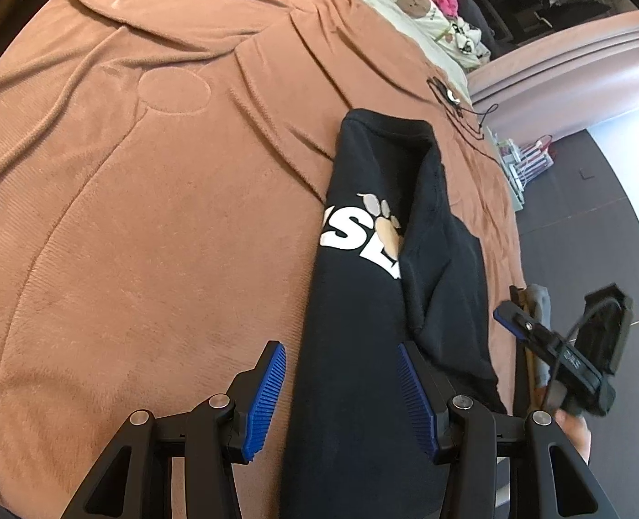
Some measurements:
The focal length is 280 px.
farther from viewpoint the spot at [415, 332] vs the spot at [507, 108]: spot at [507, 108]
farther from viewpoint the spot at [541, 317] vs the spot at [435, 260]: spot at [541, 317]
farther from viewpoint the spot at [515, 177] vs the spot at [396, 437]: spot at [515, 177]
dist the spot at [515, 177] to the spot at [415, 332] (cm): 169.2
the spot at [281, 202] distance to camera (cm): 18.1
